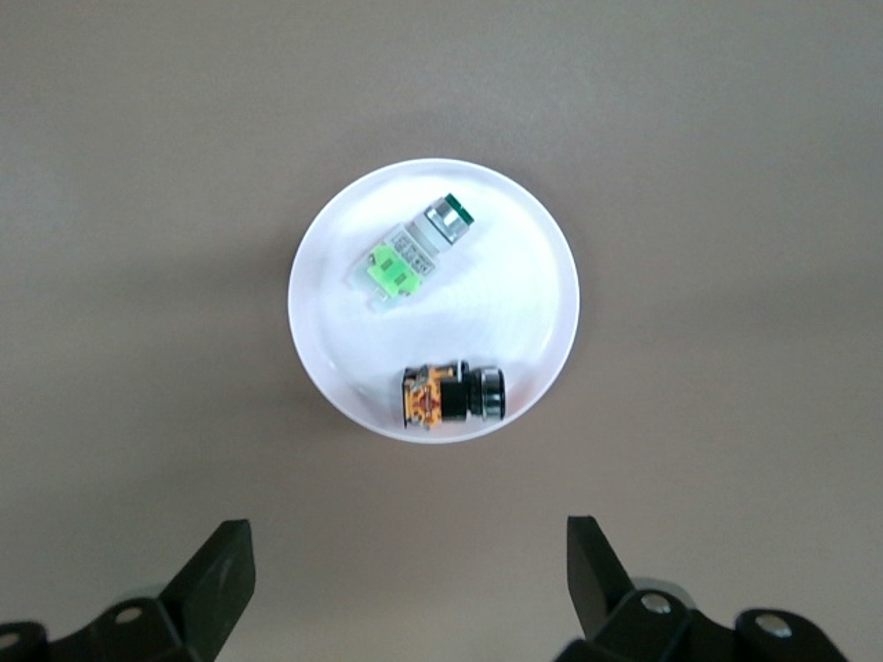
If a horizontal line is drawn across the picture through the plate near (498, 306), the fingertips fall below it.
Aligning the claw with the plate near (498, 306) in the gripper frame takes 4.9 centimetres to the right and 5.4 centimetres up.
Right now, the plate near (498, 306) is 21.4 centimetres from the gripper tips.
